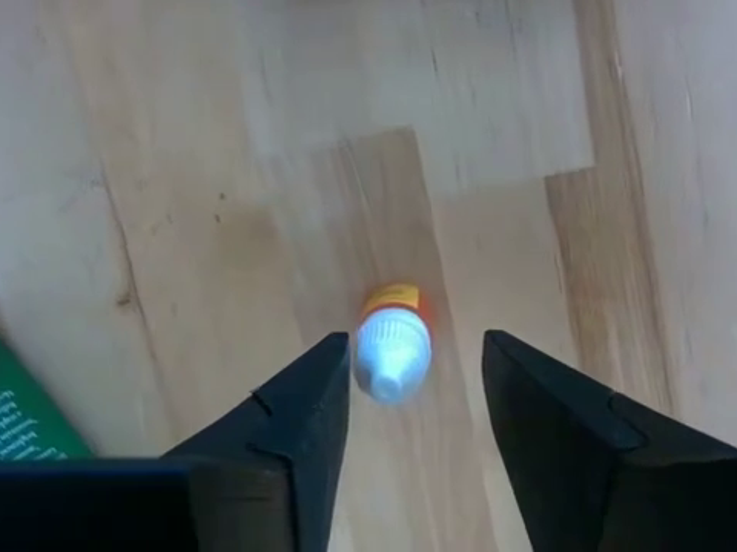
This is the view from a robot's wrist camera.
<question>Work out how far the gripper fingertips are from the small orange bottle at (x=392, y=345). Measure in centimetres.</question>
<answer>The straight-line distance between the gripper tips and the small orange bottle at (x=392, y=345) is 0.9 centimetres.</answer>
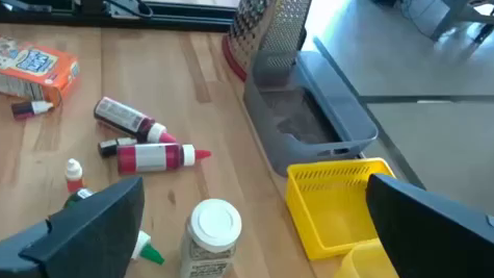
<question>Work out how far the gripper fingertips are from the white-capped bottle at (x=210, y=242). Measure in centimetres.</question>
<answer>The straight-line distance between the gripper tips and the white-capped bottle at (x=210, y=242) is 18.6 centimetres.</answer>
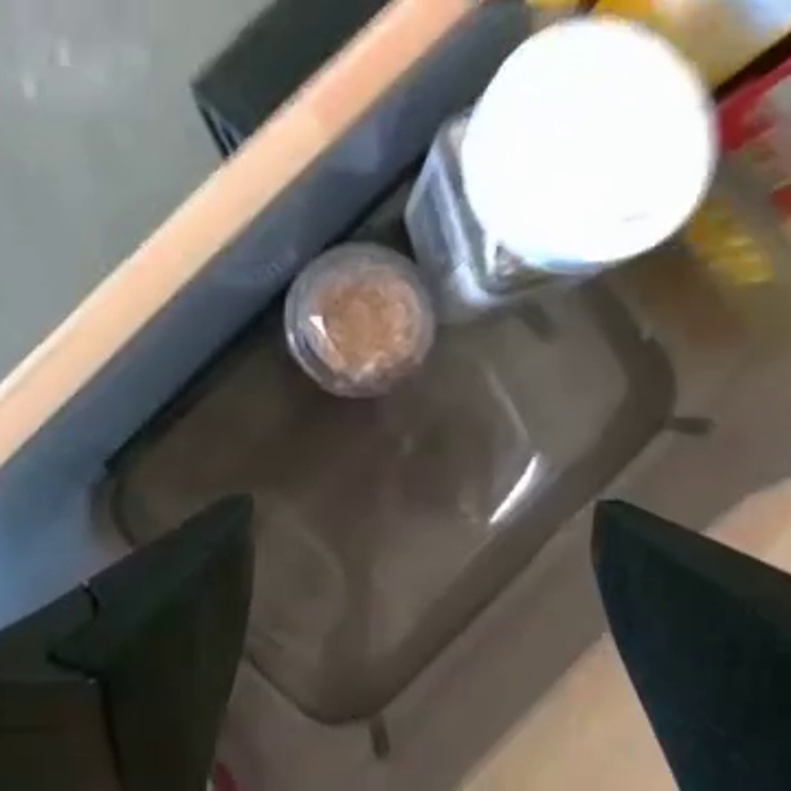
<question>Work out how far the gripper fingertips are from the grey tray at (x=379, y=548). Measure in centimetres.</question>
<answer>The straight-line distance between the gripper tips and the grey tray at (x=379, y=548) is 13.5 centimetres.</answer>
